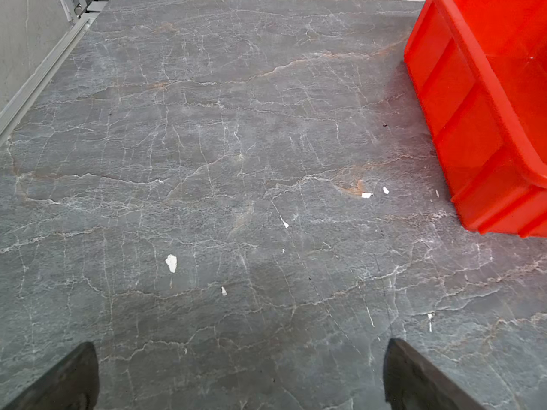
Q: What distance is the spot at pixel (546, 287) from the camera at?
[A] 7 in
[B] 1 in
[C] 2 in
[D] 4 in
A: A
Q: What distance is the spot at pixel (28, 344) from the camera at?
[A] 2 in
[B] 5 in
[C] 1 in
[D] 3 in
A: B
Q: What distance is the spot at pixel (227, 35) from the camera at?
[A] 12 in
[B] 20 in
A: A
Q: What distance is the spot at pixel (394, 313) from the camera at?
[A] 6 in
[B] 3 in
[C] 13 in
A: A
Q: What distance is the spot at pixel (98, 110) from the camera at?
[A] 4 in
[B] 9 in
[C] 19 in
[D] 2 in
A: B
